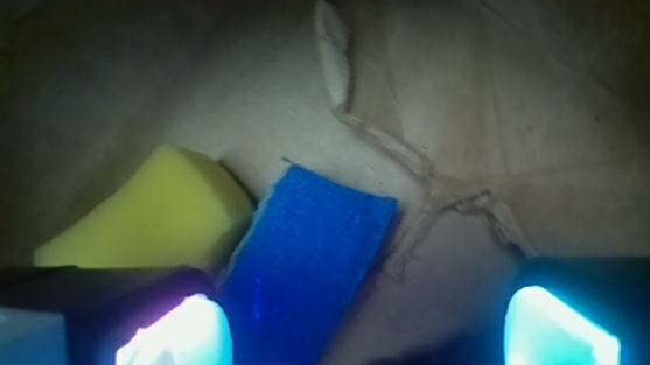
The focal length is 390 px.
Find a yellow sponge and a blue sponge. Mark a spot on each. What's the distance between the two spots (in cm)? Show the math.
Yellow sponge: pixel (180, 211), depth: about 8.8 cm
Blue sponge: pixel (305, 257), depth: about 8.7 cm
Offset in the image plane: about 3.1 cm
Depth offset = 8.8 - 8.7 = 0.1 cm
Distance = sqrt(offset in the image plane^2 + depth offset^2) = sqrt(3.1^2 + 0.1^2) = 3.1 cm
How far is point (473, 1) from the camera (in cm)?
11.1
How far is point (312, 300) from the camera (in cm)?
8.6
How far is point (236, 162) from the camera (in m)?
0.113
